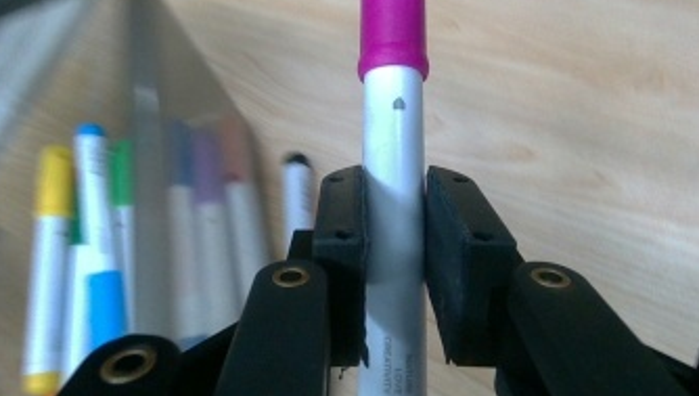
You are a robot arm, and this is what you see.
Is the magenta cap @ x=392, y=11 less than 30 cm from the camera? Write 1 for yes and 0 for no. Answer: 1
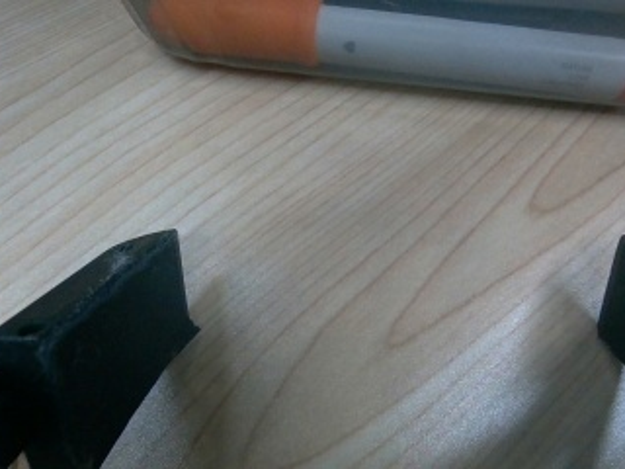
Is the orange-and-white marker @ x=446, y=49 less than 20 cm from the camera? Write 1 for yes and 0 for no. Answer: 1
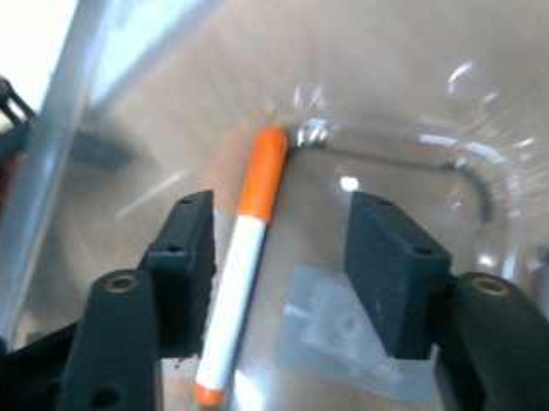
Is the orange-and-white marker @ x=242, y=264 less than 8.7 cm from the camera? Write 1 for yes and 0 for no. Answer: 0
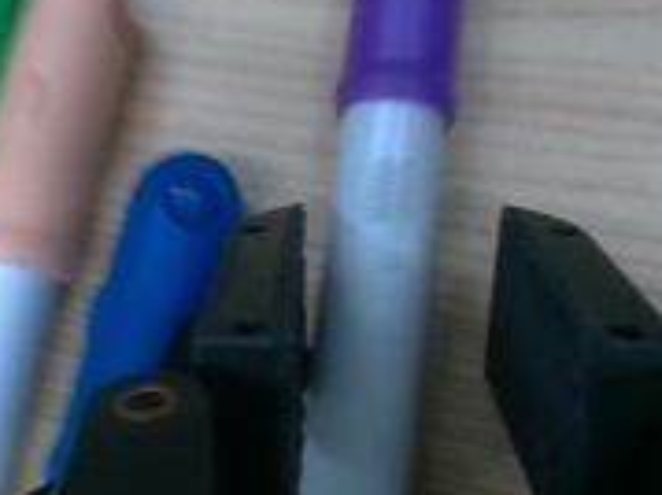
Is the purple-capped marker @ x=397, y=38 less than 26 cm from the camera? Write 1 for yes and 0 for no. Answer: 1
